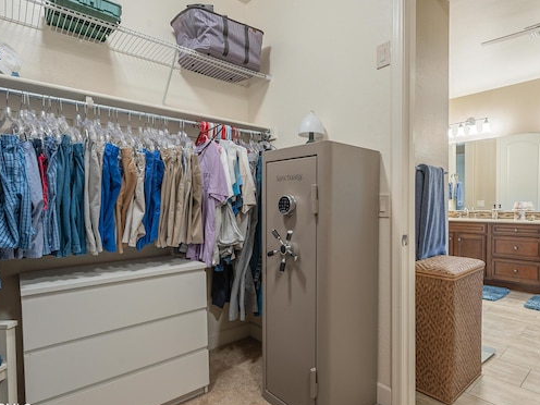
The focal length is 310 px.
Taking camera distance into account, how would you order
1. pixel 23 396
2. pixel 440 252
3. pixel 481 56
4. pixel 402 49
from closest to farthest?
pixel 402 49 → pixel 23 396 → pixel 440 252 → pixel 481 56

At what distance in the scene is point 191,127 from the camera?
7.48ft

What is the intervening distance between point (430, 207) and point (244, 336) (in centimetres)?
175

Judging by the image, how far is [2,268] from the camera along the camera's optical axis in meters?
1.70

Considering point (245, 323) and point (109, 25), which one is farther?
point (245, 323)

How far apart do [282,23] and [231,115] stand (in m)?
0.79

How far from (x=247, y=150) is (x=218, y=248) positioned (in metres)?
0.70

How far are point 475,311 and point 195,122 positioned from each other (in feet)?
7.02

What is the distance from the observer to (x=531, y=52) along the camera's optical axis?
2820mm

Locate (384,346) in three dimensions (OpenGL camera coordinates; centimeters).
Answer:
(61, -76, -158)

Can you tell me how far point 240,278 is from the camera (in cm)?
208

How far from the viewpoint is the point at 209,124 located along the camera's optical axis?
209cm

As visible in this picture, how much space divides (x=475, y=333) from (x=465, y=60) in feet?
9.43

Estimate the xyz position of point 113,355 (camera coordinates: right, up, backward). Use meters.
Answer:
(-0.72, -0.72, -1.53)

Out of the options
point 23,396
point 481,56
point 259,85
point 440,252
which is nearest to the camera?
point 23,396

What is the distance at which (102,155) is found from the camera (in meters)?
1.60

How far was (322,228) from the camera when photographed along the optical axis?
137 cm

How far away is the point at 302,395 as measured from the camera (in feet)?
4.89

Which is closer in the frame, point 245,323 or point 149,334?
point 149,334

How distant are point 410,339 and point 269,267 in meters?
0.83

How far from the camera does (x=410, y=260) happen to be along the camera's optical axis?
154cm

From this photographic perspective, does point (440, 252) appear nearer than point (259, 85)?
Yes

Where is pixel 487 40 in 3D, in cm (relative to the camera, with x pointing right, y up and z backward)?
(209, 156, -270)
